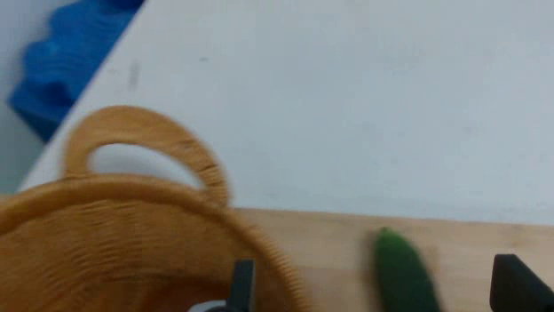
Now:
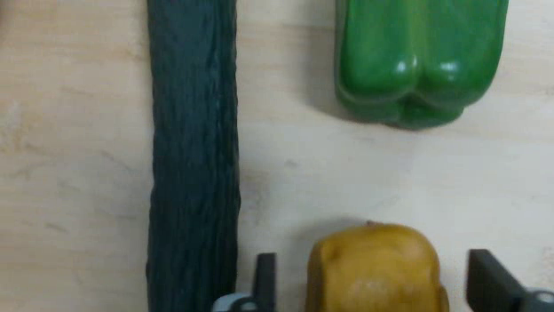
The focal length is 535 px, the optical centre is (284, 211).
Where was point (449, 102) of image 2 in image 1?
out of view
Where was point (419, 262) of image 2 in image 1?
out of view
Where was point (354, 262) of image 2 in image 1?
out of view
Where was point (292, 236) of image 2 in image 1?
out of view
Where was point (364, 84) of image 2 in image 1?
out of view
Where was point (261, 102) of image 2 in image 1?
out of view
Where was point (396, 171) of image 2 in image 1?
out of view
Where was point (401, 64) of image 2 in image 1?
out of view
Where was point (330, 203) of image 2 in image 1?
out of view
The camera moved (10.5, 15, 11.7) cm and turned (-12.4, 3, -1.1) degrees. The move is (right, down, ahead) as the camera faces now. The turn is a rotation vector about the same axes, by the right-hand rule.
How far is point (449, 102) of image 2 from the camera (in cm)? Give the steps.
Match in image 1: out of view, so can't triangulate
Estimated depth ~ 22.0 cm
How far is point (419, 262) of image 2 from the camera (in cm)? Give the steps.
Match in image 1: out of view, so can't triangulate
Estimated depth ~ 19.8 cm
